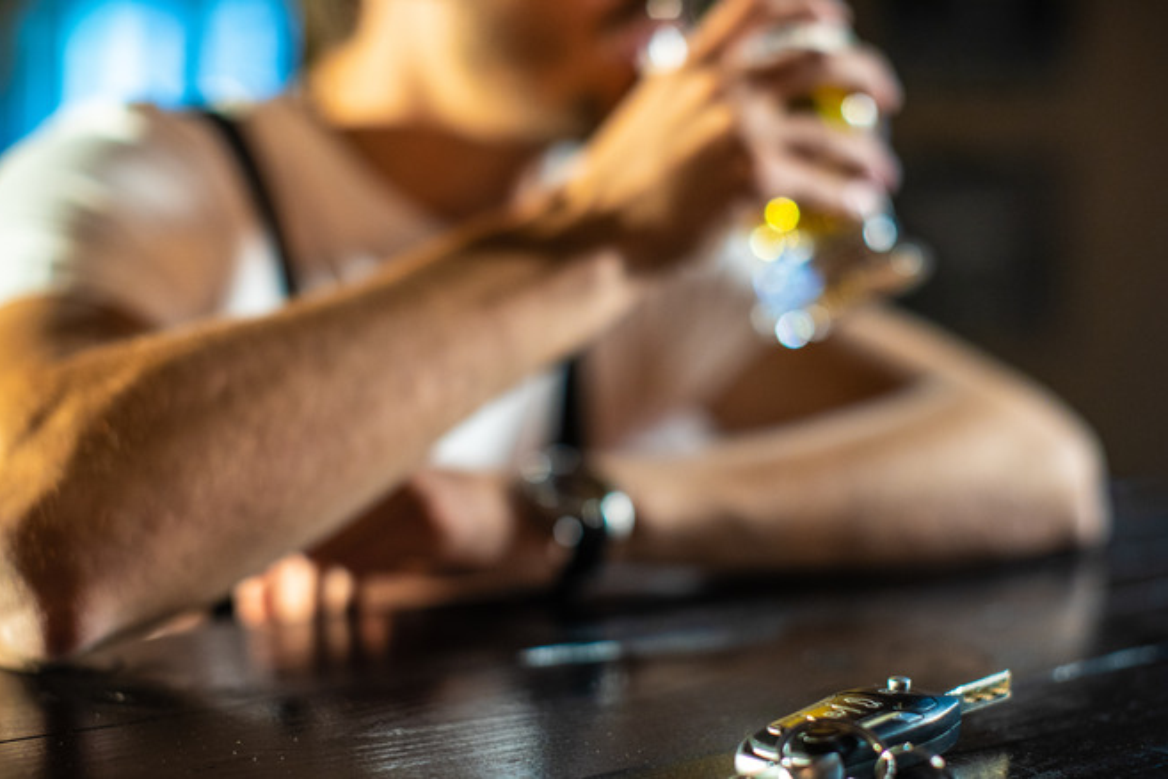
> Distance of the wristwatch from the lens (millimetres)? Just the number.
910
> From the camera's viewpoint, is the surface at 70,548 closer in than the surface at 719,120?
Yes
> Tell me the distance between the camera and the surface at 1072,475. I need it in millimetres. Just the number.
1053
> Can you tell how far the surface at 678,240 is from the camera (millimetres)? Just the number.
884
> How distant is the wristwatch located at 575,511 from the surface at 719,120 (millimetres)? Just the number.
205
